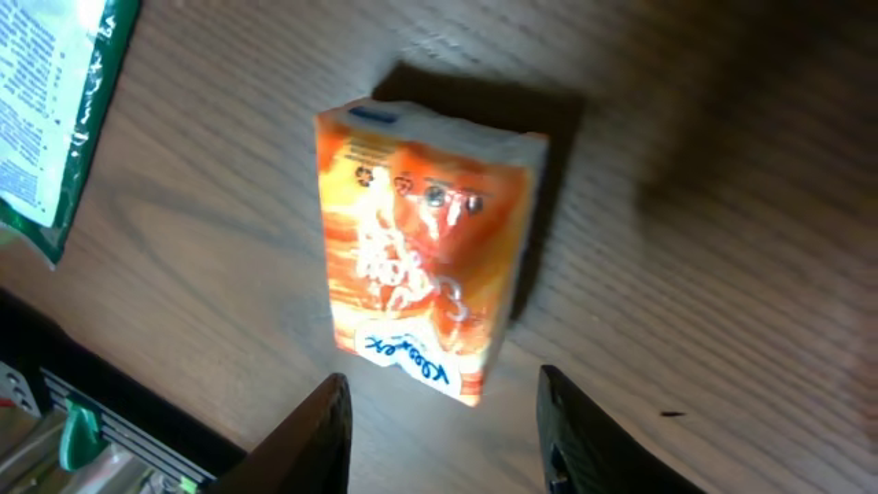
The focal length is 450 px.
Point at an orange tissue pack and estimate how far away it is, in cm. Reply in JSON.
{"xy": [419, 268], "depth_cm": 10.1}
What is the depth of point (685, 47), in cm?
8.8
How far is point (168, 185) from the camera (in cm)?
16.9
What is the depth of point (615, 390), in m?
0.144
